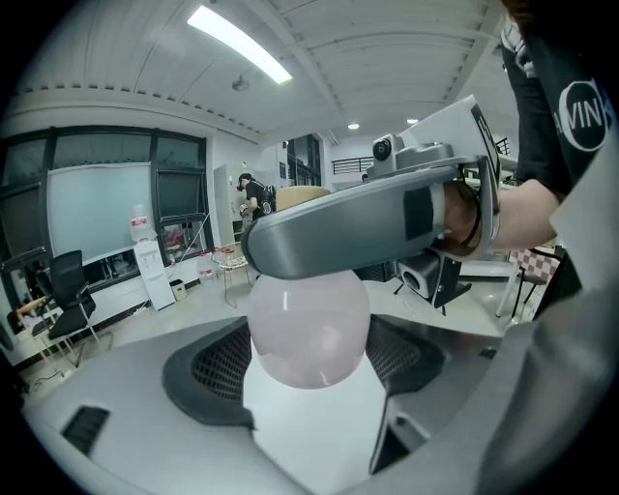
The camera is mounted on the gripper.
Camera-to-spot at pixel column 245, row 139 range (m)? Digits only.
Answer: 2.53
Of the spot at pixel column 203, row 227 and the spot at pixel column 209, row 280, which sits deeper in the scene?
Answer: spot at pixel column 203, row 227
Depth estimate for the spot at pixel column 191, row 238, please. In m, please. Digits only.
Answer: 2.13
